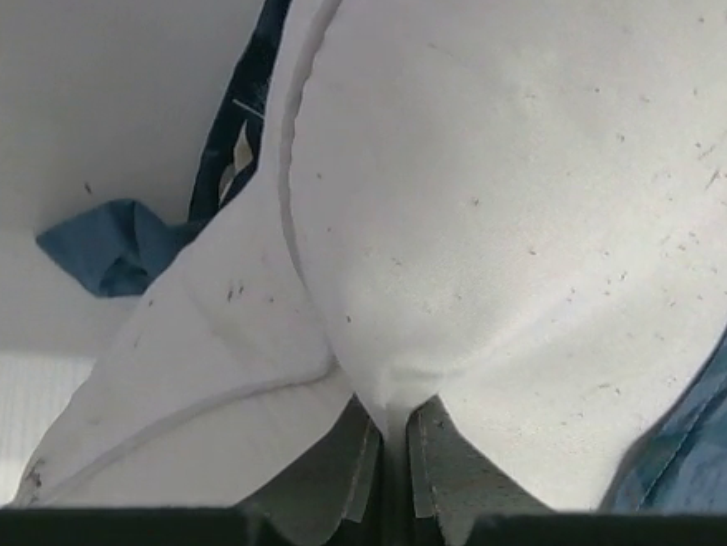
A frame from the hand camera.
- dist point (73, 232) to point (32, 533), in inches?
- 14 in
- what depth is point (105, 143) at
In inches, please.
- 14 in
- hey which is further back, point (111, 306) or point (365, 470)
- point (111, 306)
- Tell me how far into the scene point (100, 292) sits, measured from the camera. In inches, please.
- 14 in
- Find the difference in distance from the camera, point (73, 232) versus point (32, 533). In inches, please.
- 13 in
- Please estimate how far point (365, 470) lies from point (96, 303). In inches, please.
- 12 in
